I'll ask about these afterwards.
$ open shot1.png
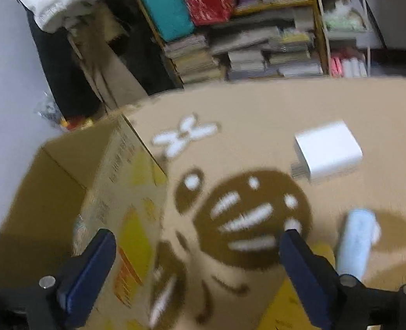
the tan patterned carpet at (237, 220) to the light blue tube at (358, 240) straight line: 12 centimetres
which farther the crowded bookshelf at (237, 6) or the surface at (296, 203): the crowded bookshelf at (237, 6)
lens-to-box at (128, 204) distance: 21 centimetres
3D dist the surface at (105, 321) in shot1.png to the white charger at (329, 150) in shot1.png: 25 centimetres
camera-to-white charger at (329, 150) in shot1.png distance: 22 centimetres
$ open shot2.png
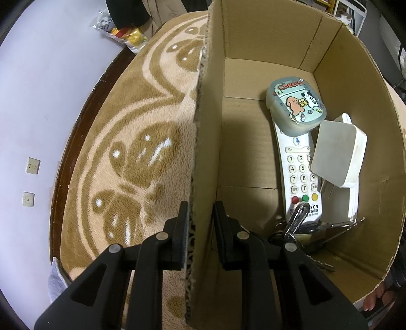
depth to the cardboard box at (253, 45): 14 centimetres
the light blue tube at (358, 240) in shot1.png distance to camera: 16 centimetres
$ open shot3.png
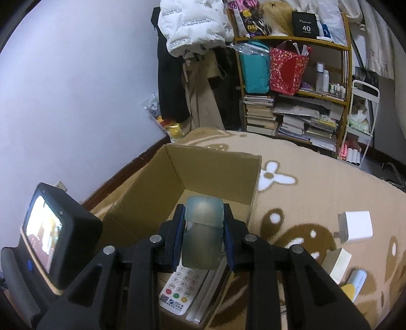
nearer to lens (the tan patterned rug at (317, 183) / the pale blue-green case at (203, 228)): the pale blue-green case
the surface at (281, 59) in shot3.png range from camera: 58 centimetres
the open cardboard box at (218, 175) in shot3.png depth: 23 centimetres
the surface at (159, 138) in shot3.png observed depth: 127 centimetres
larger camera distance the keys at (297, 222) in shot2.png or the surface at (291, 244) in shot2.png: the keys at (297, 222) in shot2.png
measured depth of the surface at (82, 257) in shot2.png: 17 centimetres
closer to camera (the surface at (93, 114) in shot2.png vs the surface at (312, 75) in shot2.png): the surface at (312, 75) in shot2.png
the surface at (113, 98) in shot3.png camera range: 85 centimetres
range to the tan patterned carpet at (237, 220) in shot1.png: 24 centimetres
